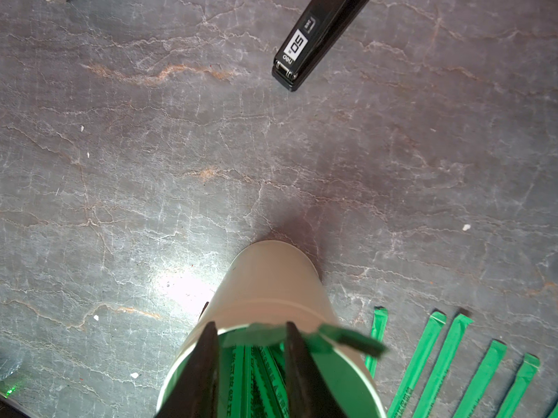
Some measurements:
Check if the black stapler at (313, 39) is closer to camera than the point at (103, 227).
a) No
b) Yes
b

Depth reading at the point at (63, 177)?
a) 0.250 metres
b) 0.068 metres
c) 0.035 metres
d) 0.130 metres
a

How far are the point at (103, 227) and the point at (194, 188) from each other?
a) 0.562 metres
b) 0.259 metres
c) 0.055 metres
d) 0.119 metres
d

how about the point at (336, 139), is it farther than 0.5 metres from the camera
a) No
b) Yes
a

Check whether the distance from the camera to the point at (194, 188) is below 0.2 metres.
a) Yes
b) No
b

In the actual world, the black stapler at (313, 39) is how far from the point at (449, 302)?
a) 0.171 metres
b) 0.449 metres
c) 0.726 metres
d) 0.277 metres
d

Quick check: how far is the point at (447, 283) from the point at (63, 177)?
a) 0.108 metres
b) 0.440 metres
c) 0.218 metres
b

